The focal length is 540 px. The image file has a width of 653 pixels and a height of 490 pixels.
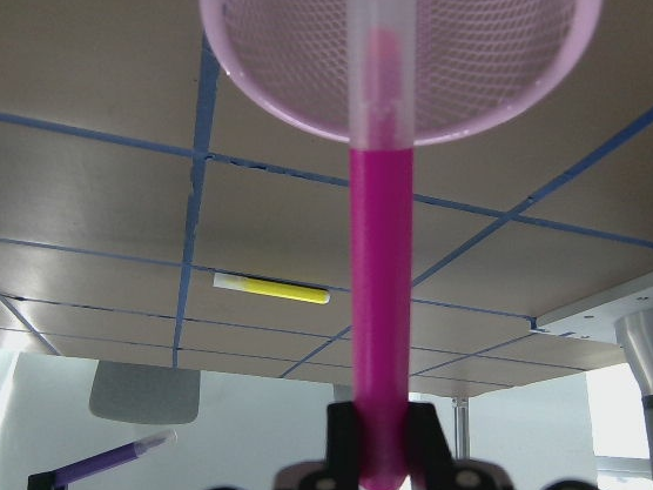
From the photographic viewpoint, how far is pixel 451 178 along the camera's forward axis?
376 millimetres

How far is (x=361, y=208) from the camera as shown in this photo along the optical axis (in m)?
0.12

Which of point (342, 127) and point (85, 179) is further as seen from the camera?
point (85, 179)

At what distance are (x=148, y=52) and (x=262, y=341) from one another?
2.221ft

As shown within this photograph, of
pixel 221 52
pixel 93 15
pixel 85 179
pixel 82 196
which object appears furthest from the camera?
pixel 82 196

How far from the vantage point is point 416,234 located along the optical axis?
46.9 centimetres

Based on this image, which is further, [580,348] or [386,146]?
[580,348]

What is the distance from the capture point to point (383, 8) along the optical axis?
0.359ft

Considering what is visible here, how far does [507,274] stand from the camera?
1.788 feet

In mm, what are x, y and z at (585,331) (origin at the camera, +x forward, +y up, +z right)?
(680, -111, 329)

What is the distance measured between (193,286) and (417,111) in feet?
1.71

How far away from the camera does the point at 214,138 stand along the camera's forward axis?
34.9 centimetres

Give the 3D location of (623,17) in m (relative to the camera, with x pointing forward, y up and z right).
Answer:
(0.235, 0.102, 0.132)

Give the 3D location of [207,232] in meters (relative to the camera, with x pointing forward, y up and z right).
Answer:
(0.494, 0.012, -0.107)

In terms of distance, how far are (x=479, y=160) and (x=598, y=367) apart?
75.1cm

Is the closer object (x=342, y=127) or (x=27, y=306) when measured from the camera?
(x=342, y=127)

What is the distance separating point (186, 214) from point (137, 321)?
0.42m

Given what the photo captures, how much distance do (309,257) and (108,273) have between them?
0.24m

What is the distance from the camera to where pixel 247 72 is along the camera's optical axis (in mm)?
150

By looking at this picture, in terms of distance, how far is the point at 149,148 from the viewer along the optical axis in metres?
0.37

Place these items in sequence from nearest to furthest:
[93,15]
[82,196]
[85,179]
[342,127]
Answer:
[342,127] < [93,15] < [85,179] < [82,196]

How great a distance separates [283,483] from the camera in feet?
0.39

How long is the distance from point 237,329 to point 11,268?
0.33 meters
